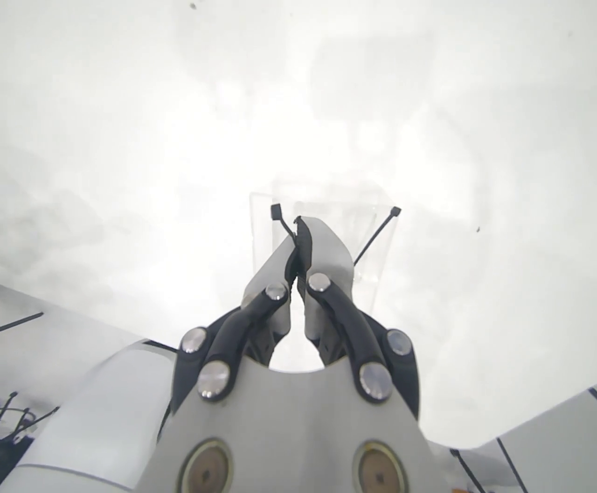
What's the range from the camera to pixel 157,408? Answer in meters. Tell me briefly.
The camera is separated from pixel 157,408 by 0.401 m.
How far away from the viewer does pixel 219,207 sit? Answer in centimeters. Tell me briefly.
In this image, the depth of pixel 219,207 is roughly 18.4 cm.
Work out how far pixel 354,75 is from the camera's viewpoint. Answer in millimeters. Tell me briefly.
Along the camera's viewing axis, pixel 354,75 is 129 mm out.
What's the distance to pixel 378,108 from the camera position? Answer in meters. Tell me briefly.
Pixel 378,108 sits 0.135 m from the camera.
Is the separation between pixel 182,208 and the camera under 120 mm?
no
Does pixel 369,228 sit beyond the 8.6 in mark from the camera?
no
